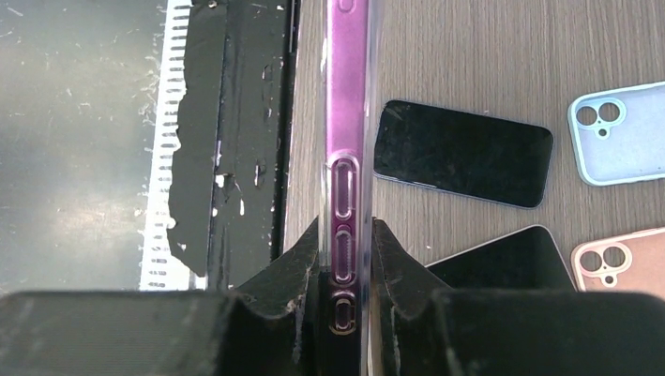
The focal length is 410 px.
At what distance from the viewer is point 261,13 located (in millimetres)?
397

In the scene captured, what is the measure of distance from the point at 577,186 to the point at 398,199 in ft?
0.485

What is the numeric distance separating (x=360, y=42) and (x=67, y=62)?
18.72 inches

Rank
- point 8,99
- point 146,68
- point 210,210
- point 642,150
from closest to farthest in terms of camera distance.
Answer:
1. point 642,150
2. point 210,210
3. point 146,68
4. point 8,99

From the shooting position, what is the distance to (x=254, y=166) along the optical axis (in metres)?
0.383

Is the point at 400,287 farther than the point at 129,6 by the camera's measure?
No

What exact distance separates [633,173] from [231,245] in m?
0.348

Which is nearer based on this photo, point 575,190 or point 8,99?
point 575,190

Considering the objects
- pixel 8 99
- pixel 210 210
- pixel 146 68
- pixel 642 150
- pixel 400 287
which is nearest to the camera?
pixel 400 287

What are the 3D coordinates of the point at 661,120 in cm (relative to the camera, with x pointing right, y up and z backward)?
(26.7, 5.5, -30.8)

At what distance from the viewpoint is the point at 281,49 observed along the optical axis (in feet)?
1.279

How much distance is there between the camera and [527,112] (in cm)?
33.4

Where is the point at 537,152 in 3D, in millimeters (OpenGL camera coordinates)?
(170, 30, -324)

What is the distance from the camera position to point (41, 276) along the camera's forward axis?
1.368 feet

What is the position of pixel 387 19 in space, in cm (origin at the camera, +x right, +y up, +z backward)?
(5.2, 15.7, -37.0)

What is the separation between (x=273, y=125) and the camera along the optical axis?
384mm

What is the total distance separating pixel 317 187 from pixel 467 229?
0.446ft

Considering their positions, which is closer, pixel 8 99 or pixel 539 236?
pixel 539 236

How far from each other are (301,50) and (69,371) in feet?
1.256

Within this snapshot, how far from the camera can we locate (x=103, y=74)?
42.7 cm

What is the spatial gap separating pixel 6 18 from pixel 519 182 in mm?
560

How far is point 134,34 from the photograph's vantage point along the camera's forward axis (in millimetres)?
424

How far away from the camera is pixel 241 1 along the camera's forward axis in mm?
402
